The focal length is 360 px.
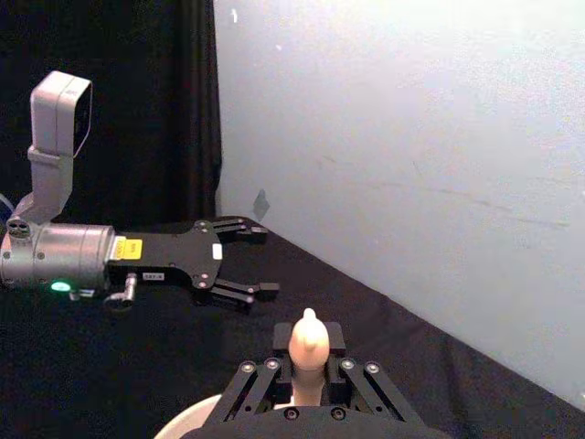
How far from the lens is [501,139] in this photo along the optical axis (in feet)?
1.273

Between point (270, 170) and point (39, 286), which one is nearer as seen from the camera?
point (39, 286)

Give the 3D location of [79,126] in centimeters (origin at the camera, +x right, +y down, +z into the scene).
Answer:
(-13.7, -6.1, 23.2)

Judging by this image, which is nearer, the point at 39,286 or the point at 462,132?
the point at 39,286

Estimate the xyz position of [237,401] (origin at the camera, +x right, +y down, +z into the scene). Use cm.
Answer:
(-1.7, 5.9, 11.5)

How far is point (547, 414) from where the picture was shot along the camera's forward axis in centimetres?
34.1

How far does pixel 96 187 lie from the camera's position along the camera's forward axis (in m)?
0.863

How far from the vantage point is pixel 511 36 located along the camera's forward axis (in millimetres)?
366

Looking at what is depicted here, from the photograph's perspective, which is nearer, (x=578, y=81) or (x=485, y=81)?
(x=578, y=81)

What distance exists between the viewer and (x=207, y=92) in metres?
0.894

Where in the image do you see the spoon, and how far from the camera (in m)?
[310,343], 0.134 m

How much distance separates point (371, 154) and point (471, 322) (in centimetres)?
26.6

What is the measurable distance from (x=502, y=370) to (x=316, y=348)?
364 mm

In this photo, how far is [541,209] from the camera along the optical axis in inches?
14.38

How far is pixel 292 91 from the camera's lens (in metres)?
0.674

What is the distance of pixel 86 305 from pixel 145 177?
50.6 cm

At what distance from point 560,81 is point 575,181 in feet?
0.314

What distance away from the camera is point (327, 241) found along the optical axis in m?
0.647
